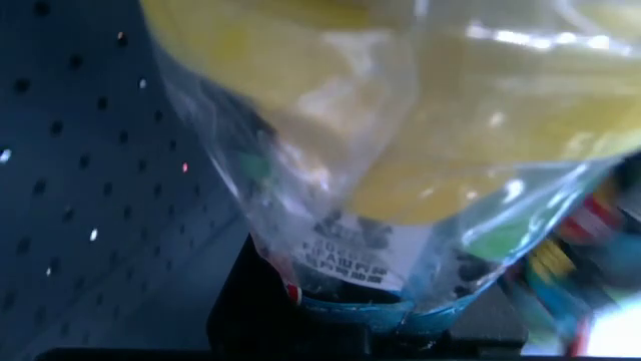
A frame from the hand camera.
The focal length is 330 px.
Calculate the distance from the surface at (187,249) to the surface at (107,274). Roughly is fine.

Looks like 6 centimeters.

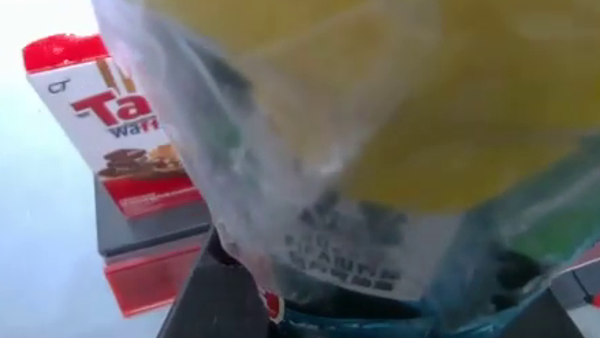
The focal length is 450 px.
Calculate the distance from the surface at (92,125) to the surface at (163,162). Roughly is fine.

Looks like 5 centimeters.

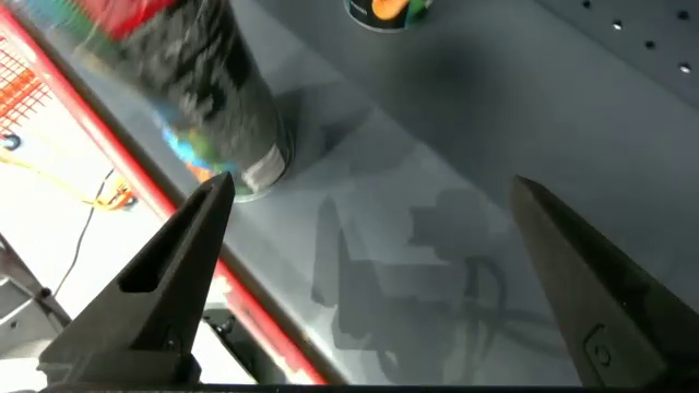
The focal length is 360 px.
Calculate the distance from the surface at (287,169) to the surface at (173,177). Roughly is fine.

Looks like 8 centimeters.

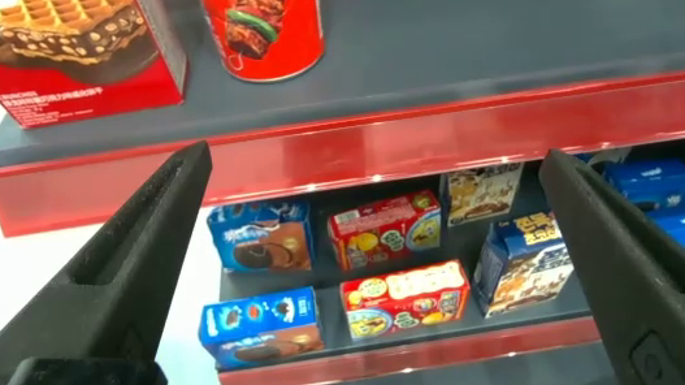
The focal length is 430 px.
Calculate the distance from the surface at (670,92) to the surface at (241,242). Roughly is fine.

Looks like 49 centimeters.

